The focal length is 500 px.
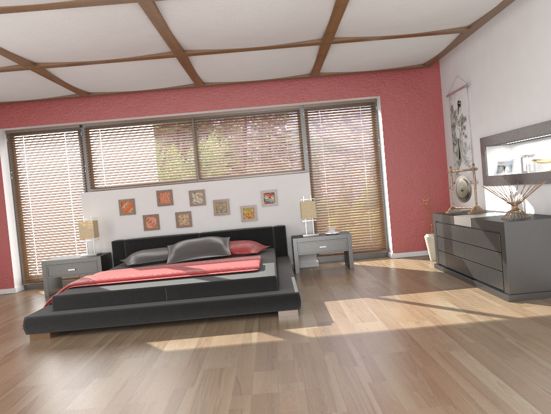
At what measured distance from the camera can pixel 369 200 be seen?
6.69 m

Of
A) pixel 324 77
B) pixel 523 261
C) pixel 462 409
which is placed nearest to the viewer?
pixel 462 409

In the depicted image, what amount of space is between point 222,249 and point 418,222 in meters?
2.63

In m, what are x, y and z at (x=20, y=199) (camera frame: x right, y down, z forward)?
(-3.36, -0.10, 6.65)

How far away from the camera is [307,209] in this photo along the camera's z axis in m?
6.12

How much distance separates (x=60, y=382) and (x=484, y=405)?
2290 millimetres

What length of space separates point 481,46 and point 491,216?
1917mm

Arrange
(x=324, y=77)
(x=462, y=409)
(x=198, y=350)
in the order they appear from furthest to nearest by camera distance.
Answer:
1. (x=324, y=77)
2. (x=198, y=350)
3. (x=462, y=409)

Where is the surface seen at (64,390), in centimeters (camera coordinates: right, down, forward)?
(-117, 102, 280)

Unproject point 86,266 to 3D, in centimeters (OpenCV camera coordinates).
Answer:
(-223, 71, 597)

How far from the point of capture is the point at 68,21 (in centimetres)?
365

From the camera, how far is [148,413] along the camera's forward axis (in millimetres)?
2388

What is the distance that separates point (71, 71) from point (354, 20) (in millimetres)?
2817

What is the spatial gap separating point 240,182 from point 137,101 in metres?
1.68

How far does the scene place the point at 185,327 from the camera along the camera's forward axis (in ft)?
13.0

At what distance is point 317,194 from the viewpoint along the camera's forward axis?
6.69 metres

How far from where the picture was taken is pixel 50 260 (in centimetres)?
598

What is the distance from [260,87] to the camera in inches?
255

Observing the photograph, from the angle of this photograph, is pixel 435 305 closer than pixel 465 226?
Yes

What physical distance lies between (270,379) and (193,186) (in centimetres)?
402

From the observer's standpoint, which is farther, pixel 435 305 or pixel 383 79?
pixel 383 79

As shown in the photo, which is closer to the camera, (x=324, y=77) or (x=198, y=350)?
(x=198, y=350)

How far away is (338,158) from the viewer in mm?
6672
